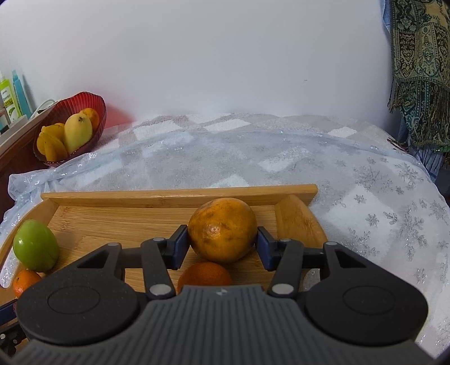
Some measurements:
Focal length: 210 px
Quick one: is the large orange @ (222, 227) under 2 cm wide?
no
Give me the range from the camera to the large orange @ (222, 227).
11.8 cm
